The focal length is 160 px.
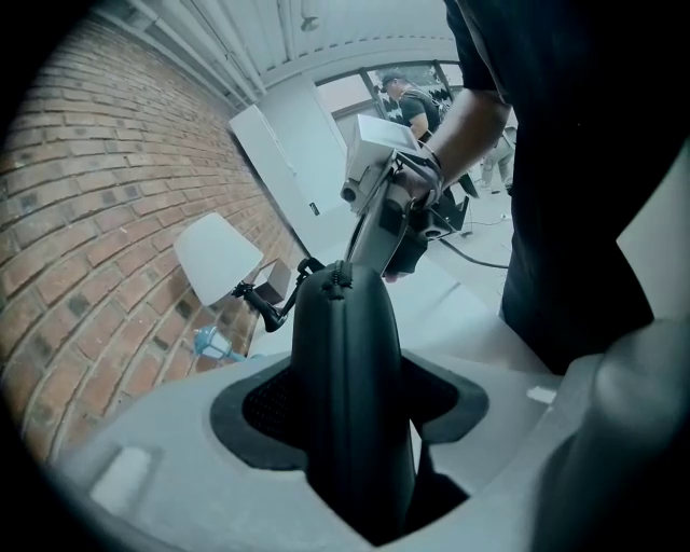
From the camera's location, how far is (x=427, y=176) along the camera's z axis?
0.13 meters

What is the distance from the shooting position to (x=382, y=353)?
0.08 meters

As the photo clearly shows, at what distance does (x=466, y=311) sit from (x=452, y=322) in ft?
0.12

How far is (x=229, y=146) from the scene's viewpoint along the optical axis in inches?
36.33

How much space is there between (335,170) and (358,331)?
2.63m

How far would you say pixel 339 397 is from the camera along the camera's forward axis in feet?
0.21

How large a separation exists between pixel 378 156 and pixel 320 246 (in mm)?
1541

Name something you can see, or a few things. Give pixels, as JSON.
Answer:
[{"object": "glasses case", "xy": [347, 366]}]

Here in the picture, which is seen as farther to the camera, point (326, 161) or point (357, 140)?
point (326, 161)

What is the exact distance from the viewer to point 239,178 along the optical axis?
37.17 inches

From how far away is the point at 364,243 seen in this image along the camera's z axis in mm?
127

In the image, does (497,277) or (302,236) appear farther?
(302,236)

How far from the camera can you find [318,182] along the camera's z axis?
2.25m

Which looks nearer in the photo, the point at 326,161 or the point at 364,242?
the point at 364,242

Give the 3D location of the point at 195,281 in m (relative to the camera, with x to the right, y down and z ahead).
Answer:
(-0.352, 0.029, 0.297)

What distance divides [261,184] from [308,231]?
2.122 feet

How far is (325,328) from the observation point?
8.1cm

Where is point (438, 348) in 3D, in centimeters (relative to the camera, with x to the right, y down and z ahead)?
(15.4, 13.5, 23.9)
